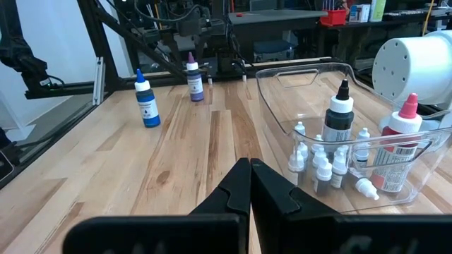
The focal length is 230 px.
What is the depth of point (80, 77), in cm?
266.3
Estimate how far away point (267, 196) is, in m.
0.07
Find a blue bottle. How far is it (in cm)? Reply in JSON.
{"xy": [145, 94], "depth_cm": 45.3}
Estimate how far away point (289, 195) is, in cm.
6.8
